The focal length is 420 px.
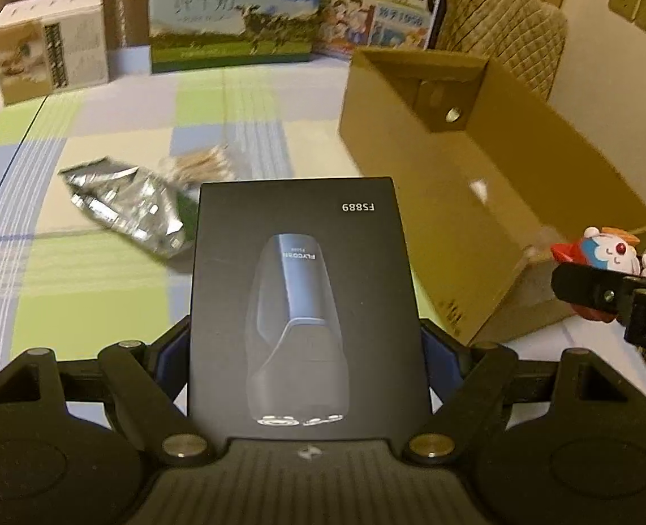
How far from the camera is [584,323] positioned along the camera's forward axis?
0.39m

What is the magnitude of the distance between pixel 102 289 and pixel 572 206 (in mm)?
496

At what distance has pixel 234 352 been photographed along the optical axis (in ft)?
0.41

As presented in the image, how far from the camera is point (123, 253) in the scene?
0.36 metres

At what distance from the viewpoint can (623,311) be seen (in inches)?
5.50

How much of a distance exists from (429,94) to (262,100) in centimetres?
23.2

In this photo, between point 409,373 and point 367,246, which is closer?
point 409,373

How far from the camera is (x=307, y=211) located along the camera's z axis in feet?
0.49

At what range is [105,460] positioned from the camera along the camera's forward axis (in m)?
0.05

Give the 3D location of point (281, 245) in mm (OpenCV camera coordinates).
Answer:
(-14, -6, 143)

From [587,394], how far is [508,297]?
21.1 centimetres

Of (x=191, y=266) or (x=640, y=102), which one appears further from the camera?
(x=640, y=102)

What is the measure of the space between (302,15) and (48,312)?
1.825 feet

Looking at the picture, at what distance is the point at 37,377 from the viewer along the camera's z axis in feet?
0.25

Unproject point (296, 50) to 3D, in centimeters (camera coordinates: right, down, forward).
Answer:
(-4.2, -34.7, 63.3)

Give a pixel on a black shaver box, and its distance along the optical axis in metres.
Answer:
(302, 293), 0.136 metres

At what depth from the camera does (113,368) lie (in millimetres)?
85

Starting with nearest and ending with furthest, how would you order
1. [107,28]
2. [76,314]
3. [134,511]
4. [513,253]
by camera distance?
[134,511] → [513,253] → [76,314] → [107,28]
